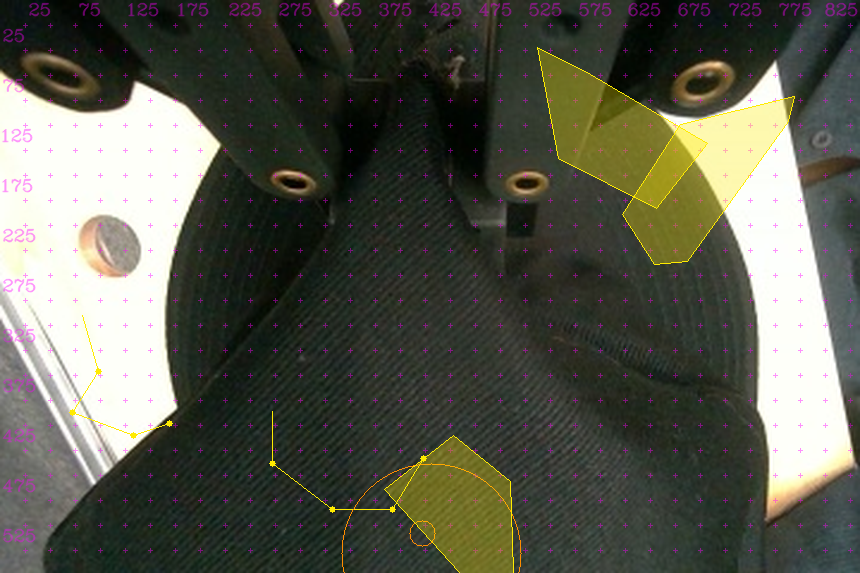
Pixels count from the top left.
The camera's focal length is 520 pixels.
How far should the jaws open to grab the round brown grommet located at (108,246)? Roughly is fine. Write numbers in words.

Five centimetres.

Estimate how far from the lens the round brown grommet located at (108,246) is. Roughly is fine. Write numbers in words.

Forty-one centimetres.

